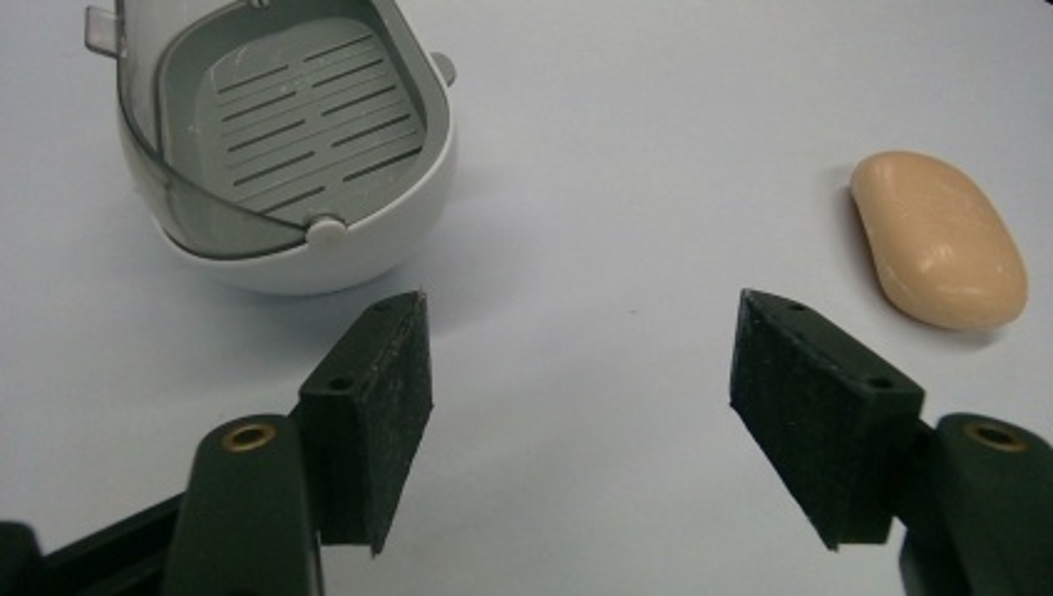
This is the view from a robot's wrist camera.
For a two-finger grasp, how wide is the soap at (x=937, y=239)? In cm, please. A rough figure will do. Number only.
6

Need depth of the dish at (x=286, y=150) from the camera. In cm, please. A rough figure will do. Number only.
17

